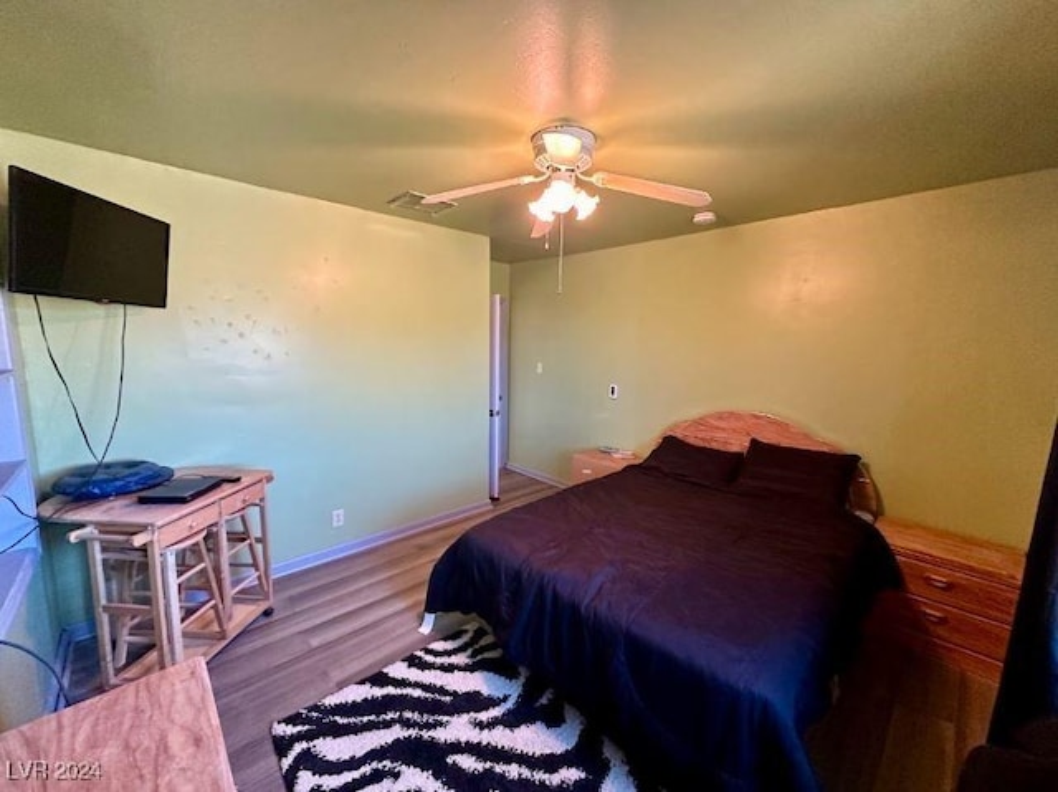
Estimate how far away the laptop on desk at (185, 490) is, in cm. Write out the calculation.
Edge pixels: (137, 500), (223, 480)
True size ≈ 39.7 cm
Size in the image = √((223 - 137)² + (500 - 480)²) = 88 px
Focal length ≈ 440 px
Distance = focal length × true size / size in the image = 440 × 39.7 / 88 = 198.5 cm
